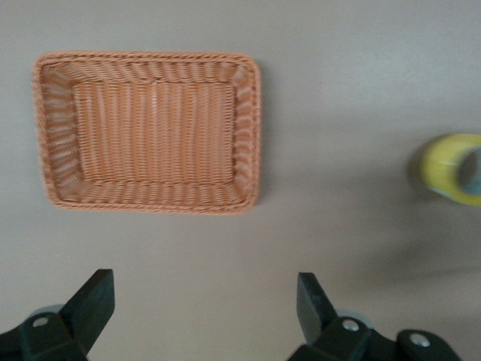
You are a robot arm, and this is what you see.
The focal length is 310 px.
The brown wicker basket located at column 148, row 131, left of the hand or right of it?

Easy: left.

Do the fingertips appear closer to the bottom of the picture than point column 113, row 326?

No.

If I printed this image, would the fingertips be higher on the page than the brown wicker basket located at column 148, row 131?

No.

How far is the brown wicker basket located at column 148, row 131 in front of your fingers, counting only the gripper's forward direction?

388 millimetres forward.

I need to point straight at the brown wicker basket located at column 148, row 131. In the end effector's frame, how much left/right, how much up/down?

Move the gripper 124 millimetres left and 97 millimetres up.

